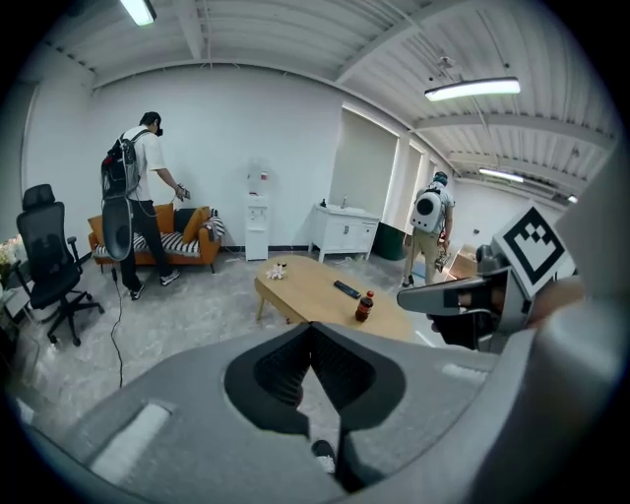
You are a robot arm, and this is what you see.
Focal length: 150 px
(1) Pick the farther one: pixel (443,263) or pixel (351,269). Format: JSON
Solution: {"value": "pixel (351,269)"}
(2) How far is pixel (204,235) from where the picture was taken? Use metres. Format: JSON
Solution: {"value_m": 1.30}
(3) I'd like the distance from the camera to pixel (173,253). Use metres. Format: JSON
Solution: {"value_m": 1.20}
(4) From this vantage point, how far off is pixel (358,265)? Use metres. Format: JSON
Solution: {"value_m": 2.27}
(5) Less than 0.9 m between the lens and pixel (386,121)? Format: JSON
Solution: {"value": false}
